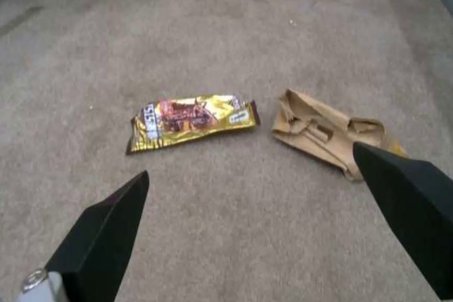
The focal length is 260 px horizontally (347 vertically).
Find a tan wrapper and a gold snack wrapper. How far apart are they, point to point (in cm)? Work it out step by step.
Tan wrapper: pixel (308, 124), depth ≈ 36.0 cm
Gold snack wrapper: pixel (168, 122), depth ≈ 39.6 cm
Gap in the image plane ≈ 20.4 cm
Depth gap = 39.6 - 36.0 = 3.6 cm
Total distance = sqrt(gap in the image plane^2 + depth gap^2) = sqrt(20.4^2 + 3.6^2) = 20.7 cm
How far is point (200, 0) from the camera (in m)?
0.709
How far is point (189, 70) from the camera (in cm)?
50.4
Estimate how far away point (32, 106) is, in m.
0.442
